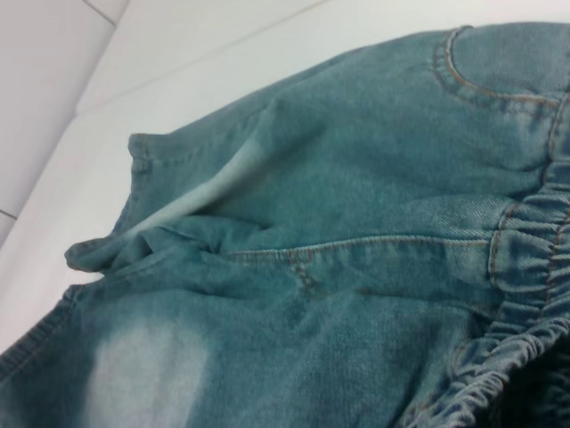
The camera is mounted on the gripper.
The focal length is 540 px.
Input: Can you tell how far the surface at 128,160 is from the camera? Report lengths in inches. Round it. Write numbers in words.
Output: Twenty-six inches.
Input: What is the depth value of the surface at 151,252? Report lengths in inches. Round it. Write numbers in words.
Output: Eighteen inches.
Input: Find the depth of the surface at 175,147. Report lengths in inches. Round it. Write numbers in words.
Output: Twenty-two inches.
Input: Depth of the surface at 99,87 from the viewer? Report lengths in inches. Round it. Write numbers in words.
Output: Thirty-five inches.
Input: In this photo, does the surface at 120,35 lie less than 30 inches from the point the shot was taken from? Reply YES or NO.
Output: NO.
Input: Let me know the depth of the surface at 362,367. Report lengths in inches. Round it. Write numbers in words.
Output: Eleven inches.
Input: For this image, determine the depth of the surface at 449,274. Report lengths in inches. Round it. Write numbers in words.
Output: Ten inches.
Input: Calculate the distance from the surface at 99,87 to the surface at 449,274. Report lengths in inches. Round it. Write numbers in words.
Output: Thirty-one inches.
